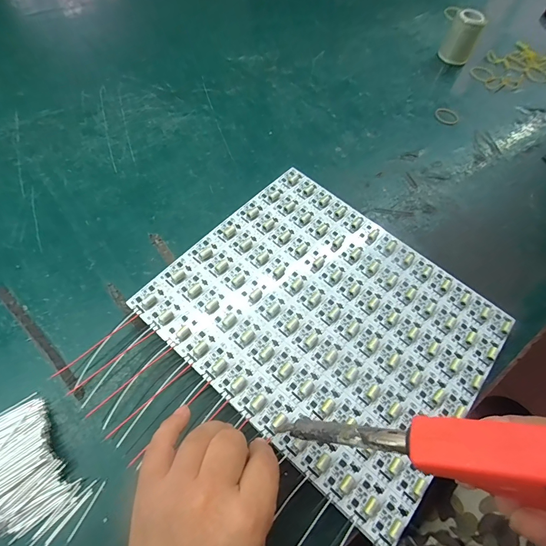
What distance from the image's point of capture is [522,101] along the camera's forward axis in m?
0.58

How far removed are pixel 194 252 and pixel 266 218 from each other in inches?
3.42

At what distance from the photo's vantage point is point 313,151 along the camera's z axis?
471mm

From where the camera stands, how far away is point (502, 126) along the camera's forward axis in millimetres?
538

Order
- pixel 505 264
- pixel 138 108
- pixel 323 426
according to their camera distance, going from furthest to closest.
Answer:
pixel 138 108 > pixel 505 264 > pixel 323 426

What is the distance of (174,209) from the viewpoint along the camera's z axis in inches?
16.11

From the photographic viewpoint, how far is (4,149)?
43.5cm

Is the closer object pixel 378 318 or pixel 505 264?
pixel 378 318

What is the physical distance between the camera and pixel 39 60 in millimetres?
533

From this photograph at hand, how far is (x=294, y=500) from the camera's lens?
270 millimetres

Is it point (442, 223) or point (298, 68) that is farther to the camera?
point (298, 68)

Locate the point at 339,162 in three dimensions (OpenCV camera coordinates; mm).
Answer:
(88, -145, 465)

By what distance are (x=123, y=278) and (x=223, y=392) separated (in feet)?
0.52

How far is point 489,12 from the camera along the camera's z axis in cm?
92.4

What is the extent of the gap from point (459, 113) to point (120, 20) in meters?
0.57

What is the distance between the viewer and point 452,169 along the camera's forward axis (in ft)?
1.57

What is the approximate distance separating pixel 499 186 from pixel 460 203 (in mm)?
76

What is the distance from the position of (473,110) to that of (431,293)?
36.4cm

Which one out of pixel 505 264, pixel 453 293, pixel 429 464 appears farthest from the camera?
pixel 505 264

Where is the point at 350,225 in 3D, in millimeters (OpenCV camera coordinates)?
(86, -53, 388)

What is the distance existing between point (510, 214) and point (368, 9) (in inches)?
21.32

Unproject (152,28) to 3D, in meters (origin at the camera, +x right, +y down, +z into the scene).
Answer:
(-0.202, -0.412, 0.606)

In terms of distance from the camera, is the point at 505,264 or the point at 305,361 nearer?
the point at 305,361
